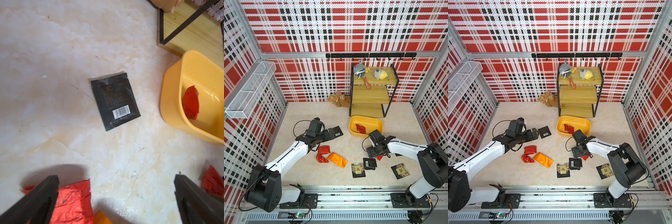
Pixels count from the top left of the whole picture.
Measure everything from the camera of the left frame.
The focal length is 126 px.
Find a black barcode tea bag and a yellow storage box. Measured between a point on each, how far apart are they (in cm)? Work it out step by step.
Black barcode tea bag: pixel (115, 101), depth ≈ 23.7 cm
Yellow storage box: pixel (173, 81), depth ≈ 24.9 cm
Offset across the image ≈ 12.0 cm
Depth offset = 24.9 - 23.7 = 1.2 cm
Straight-line distance = √(offset across the image² + depth offset²) = √(12.0² + 1.2²) = 12.1 cm
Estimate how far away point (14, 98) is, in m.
0.179
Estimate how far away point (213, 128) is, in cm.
35.1
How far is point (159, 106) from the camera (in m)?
0.286
